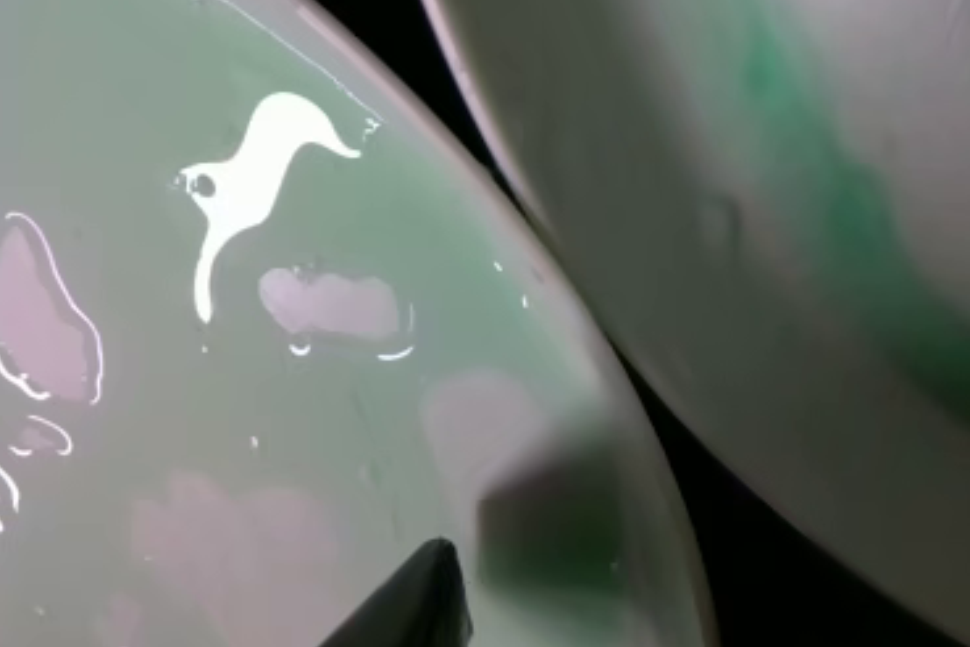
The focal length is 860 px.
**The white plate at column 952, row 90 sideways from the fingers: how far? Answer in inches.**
Right by 1.2 inches

